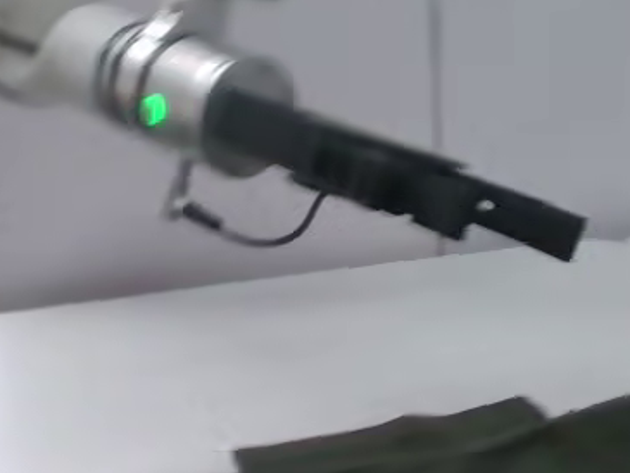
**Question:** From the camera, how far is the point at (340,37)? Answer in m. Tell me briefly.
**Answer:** 0.867 meters from the camera.

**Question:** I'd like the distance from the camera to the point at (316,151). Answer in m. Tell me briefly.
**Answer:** That's 0.456 meters.

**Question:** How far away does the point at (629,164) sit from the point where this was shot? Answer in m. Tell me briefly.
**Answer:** Estimated at 0.954 meters.

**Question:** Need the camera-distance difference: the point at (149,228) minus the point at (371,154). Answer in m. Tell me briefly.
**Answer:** I'd say 0.439 meters.

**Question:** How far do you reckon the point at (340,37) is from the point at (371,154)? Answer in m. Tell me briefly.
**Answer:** My estimate is 0.439 meters.

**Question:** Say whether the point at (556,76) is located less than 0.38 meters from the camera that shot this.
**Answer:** No

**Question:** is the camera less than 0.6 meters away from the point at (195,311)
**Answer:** No

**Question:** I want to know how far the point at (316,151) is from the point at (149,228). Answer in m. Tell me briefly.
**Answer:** I get 0.455 meters.

